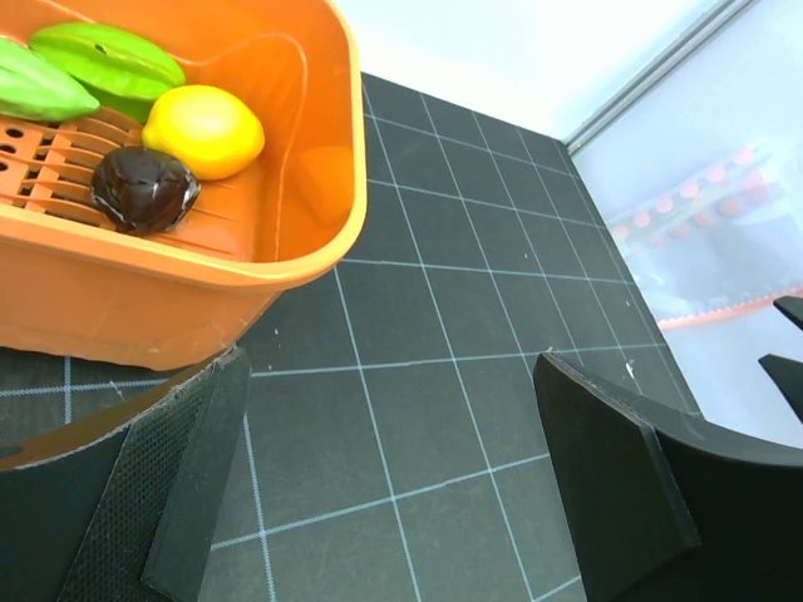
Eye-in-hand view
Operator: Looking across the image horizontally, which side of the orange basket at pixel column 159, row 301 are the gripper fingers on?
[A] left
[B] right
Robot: [B]
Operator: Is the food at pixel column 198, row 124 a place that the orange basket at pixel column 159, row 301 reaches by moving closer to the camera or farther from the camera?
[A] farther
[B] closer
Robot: [A]
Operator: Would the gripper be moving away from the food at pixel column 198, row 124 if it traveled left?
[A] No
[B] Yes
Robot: [A]
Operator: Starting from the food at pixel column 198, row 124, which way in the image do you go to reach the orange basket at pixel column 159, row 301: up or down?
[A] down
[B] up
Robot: [A]
